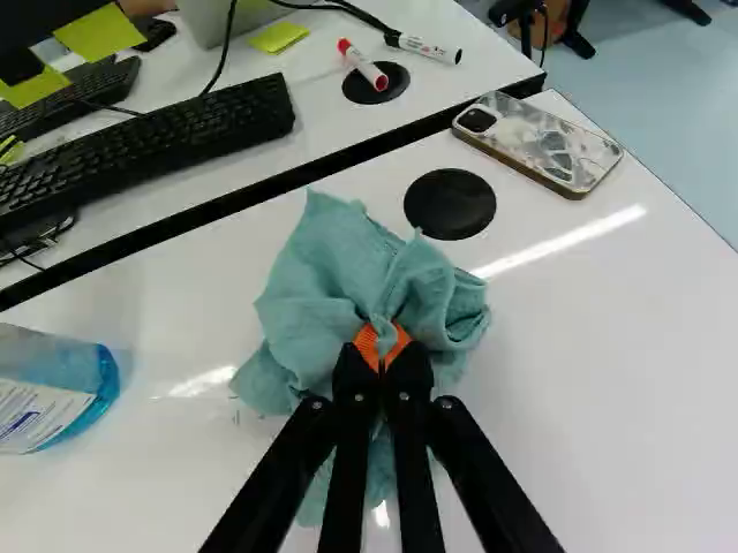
Is the phone closer to the right or left edge of the photo? -> right
Suppose the planner mirrors the frame horizontally. Which side, left or right, holds the phone? -> left
If you ran np.fliplr on the photo, which side would the keyboard at (186, 133) appear on, right or left? -> right
